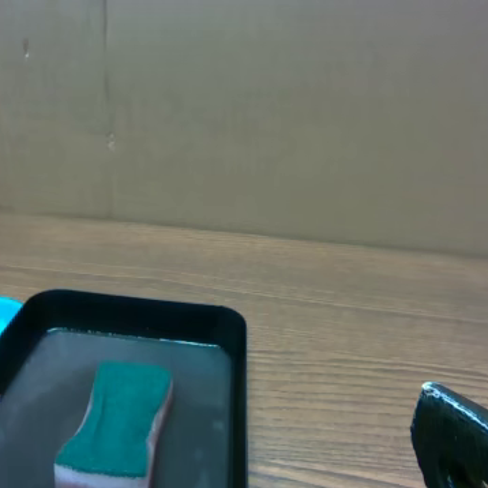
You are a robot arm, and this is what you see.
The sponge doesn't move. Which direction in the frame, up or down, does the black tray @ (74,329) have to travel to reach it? down
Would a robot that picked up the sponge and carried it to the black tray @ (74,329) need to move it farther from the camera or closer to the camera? farther
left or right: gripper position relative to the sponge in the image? right
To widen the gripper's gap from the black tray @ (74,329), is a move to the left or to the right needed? right
